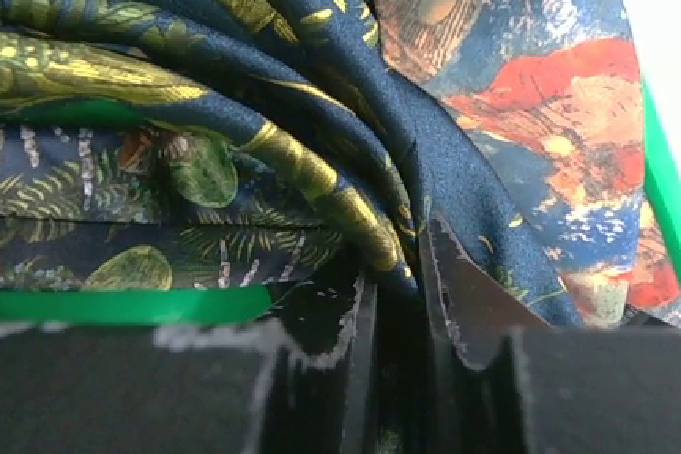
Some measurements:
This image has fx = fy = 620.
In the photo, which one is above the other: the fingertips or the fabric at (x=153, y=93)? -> The fabric at (x=153, y=93).
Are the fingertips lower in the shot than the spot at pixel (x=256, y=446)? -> No.
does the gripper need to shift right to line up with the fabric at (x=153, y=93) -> No.
